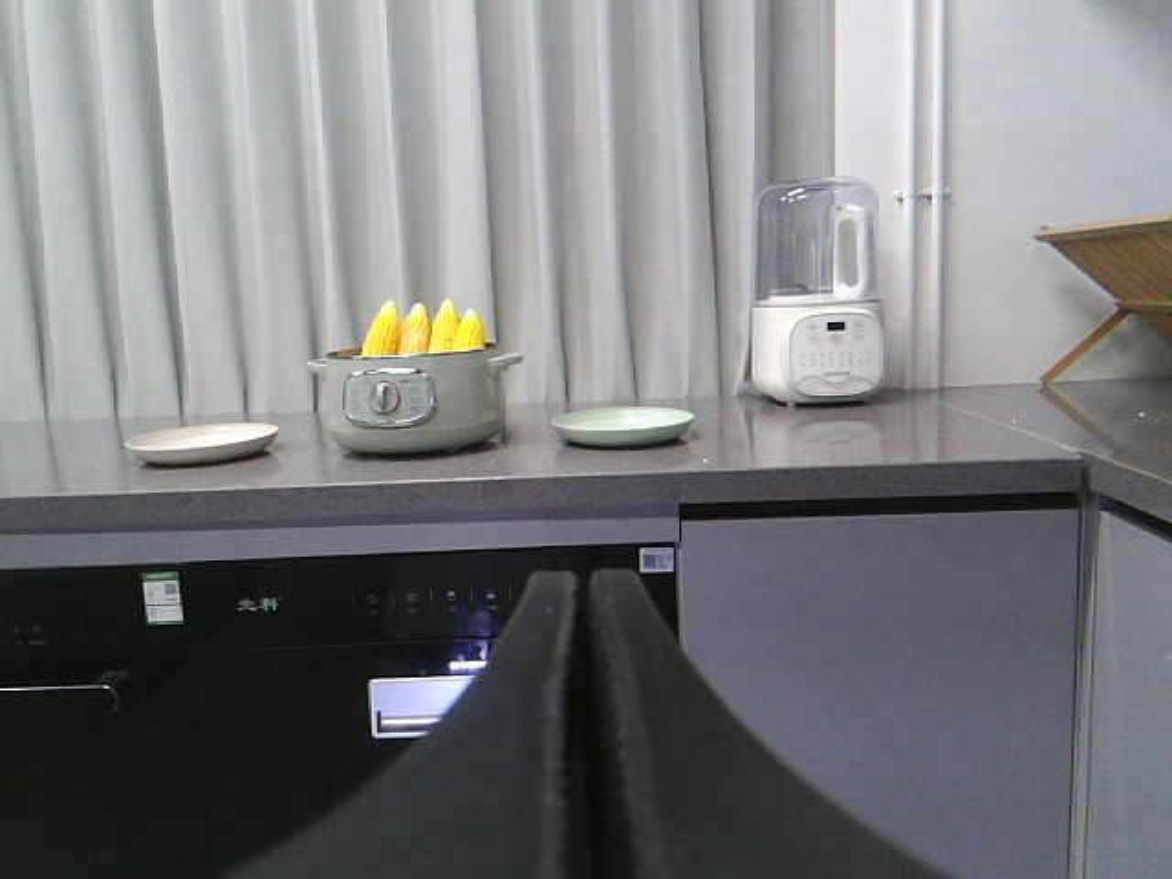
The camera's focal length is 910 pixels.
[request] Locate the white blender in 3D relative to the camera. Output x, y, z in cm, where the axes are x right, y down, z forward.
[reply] (36.2, -10.2, 144.1)
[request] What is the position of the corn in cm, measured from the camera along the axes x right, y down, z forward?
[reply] (-28.6, -11.8, 130.8)
